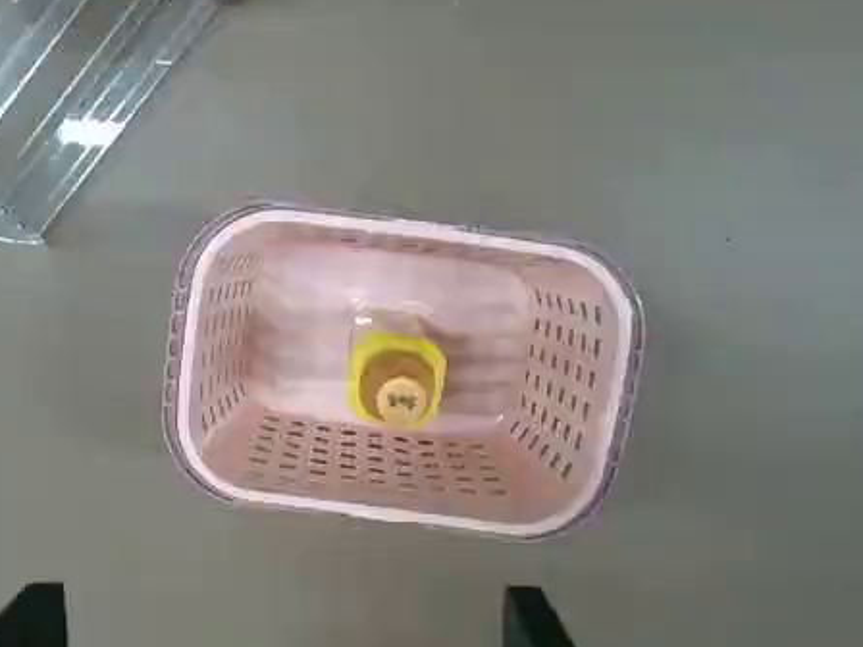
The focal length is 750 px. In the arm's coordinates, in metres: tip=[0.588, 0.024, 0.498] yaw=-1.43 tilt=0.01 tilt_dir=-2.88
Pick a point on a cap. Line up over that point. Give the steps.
Cap: at (397, 388)
Where the gripper would land: (328, 335)
Offset right in the picture ~ 0.044 m
Offset up in the picture ~ -0.006 m
Picture right, in the arm's axes = (cos(yaw), sin(yaw)) = (cos(-1.43), sin(-1.43)) = (0.140, -0.990)
Picture up, in the arm's axes = (-sin(yaw), cos(yaw)) = (0.990, 0.140)
Move = offset right * picture right + offset up * picture up = 0.044 * (0.140, -0.990) + (-0.006) * (0.990, 0.140) = (0.000, -0.044) m
Goal = tip + move = (0.588, 0.024) + (0.000, -0.044) = (0.588, -0.020) m
Length of the move = sqrt(0.000**2 + (-0.044)**2) = 0.044 m
Lined up already (within 0.02 m)? 0.044 >= 0.02, so no
